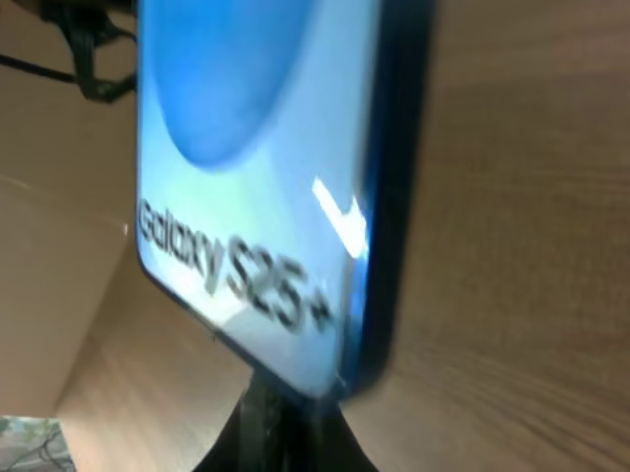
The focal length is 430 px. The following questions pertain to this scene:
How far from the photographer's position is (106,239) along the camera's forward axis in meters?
0.805

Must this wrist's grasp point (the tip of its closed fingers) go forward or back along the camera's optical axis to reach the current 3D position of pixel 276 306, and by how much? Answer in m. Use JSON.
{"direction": "back", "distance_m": 0.036}

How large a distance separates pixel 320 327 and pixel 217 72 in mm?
44

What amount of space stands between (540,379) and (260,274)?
287 mm

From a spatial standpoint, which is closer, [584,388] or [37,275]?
[584,388]

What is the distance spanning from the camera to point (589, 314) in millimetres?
280

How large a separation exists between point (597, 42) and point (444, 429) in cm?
32.0

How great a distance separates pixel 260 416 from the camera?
0.071 metres

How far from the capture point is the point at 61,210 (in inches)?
29.40

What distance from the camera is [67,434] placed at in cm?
72.0

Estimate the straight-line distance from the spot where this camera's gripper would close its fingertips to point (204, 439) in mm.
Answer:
452

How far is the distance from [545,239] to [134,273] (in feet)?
2.204

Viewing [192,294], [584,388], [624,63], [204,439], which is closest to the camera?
[192,294]

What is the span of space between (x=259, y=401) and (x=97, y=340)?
81.8 cm

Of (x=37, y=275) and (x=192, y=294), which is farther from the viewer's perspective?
(x=37, y=275)

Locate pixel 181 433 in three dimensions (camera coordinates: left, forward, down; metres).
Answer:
(0.163, 0.511, 0.241)

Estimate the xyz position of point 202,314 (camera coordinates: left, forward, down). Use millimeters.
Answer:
(20, 76, 14)

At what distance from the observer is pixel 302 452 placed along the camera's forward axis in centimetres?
6.3

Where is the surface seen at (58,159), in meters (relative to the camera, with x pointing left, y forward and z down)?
(0.453, 0.727, -0.136)

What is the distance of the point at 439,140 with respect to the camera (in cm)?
41.0

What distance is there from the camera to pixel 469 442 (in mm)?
300

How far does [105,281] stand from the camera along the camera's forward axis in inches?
32.26

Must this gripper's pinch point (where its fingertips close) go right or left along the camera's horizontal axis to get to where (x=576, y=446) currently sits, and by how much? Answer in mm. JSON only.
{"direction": "right", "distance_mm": 161}

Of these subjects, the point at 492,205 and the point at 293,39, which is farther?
the point at 492,205

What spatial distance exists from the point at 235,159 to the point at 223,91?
0.011 meters

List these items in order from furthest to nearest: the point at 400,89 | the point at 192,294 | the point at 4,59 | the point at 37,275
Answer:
the point at 37,275 → the point at 4,59 → the point at 192,294 → the point at 400,89

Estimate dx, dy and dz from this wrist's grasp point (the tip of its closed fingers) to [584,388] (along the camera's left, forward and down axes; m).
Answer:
(-0.170, 0.173, 0.059)
